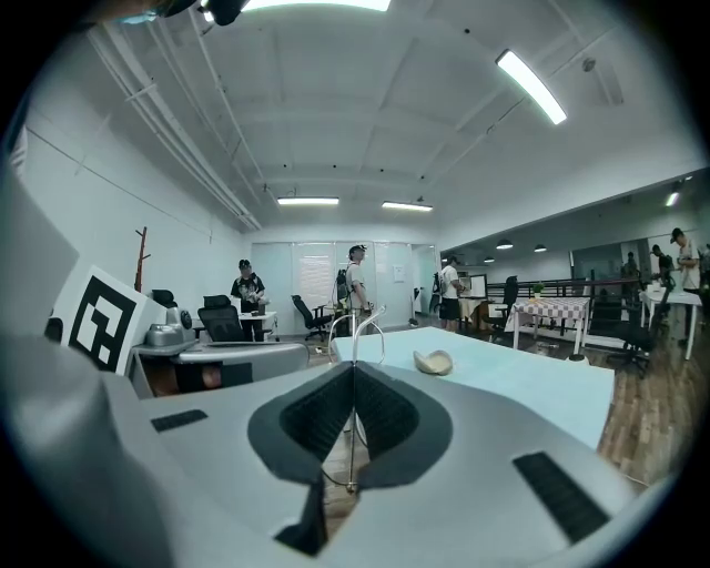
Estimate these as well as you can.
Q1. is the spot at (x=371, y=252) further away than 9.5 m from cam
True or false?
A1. false

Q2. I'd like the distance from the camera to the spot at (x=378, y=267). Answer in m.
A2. 4.266 m

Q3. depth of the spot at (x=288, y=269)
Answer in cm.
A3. 384.7 cm

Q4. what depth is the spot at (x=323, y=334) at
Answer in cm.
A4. 360.5 cm

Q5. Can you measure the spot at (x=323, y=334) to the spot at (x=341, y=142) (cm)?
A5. 380.1 cm

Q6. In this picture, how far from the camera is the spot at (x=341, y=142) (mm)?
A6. 2391 mm

